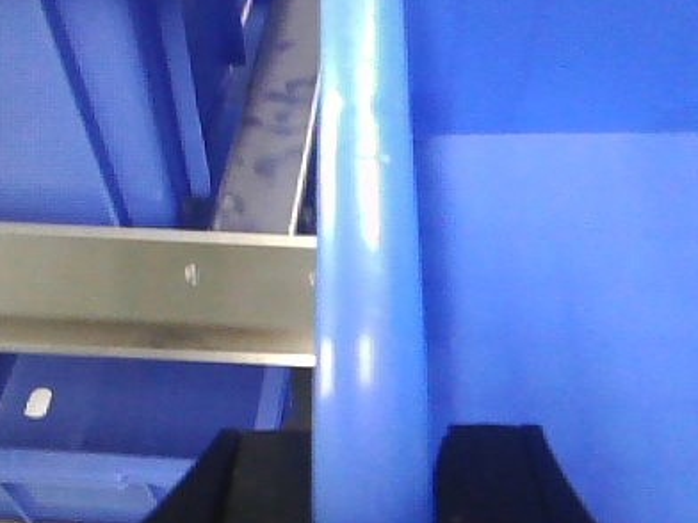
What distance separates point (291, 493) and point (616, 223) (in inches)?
9.79

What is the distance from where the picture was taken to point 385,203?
12.0 cm

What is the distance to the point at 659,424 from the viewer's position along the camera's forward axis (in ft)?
0.93

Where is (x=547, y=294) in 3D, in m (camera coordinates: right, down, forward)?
(0.070, 0.012, 0.311)

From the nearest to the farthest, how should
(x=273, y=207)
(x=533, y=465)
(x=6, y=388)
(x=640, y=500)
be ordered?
(x=533, y=465) < (x=640, y=500) < (x=273, y=207) < (x=6, y=388)

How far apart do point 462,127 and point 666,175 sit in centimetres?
7.9

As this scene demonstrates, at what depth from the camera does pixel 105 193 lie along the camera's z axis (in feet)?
1.29

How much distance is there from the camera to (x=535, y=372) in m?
0.30

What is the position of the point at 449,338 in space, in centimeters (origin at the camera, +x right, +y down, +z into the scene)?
(3.6, 2.7, 31.2)

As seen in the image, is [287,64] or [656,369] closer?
[656,369]

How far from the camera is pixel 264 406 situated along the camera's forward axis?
0.83 meters

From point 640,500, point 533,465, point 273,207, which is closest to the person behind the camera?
point 533,465

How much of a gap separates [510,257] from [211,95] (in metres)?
0.16

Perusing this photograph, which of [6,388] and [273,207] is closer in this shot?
[273,207]

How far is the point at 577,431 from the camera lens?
0.29 meters

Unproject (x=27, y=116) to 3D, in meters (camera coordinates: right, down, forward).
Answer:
(-0.128, -0.058, 0.354)

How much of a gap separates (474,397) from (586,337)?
4.4 centimetres

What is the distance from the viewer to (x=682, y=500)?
275mm

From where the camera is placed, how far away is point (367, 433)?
0.10 meters

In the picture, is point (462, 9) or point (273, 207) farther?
point (273, 207)

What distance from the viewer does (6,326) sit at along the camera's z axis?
465 millimetres

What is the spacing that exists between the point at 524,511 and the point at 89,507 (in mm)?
906

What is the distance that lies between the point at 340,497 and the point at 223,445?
20 millimetres
